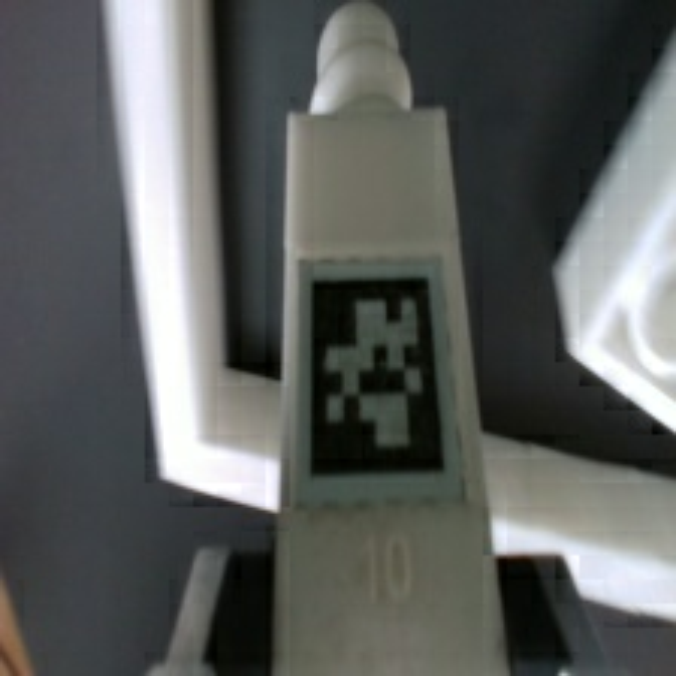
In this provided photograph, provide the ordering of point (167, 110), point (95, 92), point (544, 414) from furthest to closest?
point (544, 414) → point (95, 92) → point (167, 110)

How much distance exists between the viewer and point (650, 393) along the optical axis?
170mm

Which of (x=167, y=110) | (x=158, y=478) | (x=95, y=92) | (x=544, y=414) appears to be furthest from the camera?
(x=158, y=478)

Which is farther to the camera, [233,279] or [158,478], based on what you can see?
[158,478]

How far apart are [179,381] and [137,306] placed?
49mm

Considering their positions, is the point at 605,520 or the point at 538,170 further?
the point at 605,520

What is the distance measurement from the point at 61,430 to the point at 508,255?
0.247 meters

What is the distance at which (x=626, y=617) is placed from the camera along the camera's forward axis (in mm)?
260

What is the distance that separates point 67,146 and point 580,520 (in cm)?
24.2

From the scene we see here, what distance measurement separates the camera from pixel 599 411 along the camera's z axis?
213mm

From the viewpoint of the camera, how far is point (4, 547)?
329 mm

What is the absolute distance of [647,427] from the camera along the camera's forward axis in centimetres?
21.2

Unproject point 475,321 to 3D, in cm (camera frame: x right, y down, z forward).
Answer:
(5.7, -0.3, 20.7)

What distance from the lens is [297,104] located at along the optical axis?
0.184 m

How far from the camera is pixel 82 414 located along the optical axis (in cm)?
26.8

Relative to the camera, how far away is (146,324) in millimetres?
193

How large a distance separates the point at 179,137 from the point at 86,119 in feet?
0.200

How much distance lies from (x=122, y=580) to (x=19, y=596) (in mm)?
94

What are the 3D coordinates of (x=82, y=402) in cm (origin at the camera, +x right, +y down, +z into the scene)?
(-14.3, 2.2, 26.4)

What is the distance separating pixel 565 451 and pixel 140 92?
199 mm

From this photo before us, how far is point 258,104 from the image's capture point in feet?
0.612

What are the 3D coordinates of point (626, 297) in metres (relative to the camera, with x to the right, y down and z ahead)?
(0.092, -0.007, 0.156)
